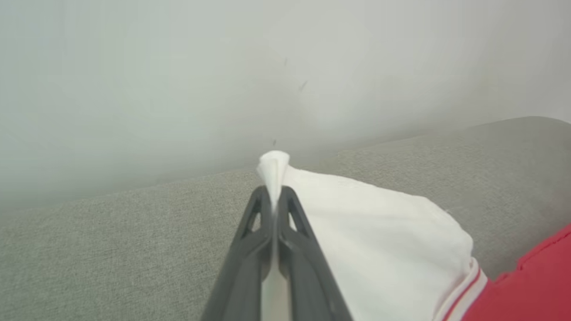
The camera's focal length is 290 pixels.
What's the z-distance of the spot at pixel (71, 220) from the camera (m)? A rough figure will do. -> That's 0.20 m.
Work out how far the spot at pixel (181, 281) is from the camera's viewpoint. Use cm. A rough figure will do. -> Around 18 cm.
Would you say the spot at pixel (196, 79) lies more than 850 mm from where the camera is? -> No
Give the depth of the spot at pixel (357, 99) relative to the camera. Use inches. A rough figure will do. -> Roughly 20 in from the viewpoint.
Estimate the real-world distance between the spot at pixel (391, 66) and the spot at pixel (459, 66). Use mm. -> Best guess: 173 mm.
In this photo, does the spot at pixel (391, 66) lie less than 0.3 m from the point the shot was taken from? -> No
